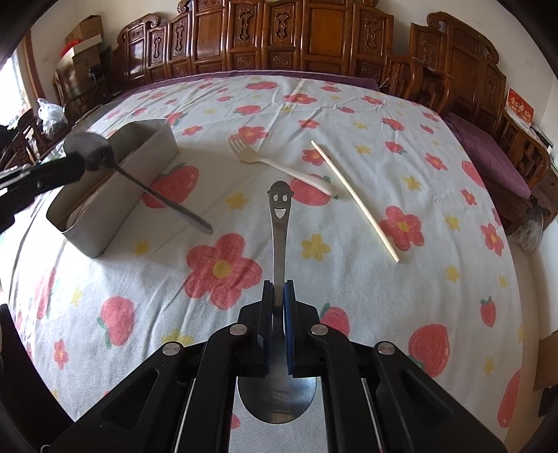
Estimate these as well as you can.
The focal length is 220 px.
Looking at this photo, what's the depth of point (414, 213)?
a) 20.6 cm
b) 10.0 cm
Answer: a) 20.6 cm
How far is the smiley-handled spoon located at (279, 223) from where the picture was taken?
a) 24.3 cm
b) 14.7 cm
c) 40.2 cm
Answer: b) 14.7 cm
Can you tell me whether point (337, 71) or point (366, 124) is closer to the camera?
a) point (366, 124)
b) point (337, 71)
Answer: a) point (366, 124)
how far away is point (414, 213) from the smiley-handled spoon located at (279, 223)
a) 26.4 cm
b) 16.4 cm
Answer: b) 16.4 cm
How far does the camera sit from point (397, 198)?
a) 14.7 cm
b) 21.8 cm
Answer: b) 21.8 cm
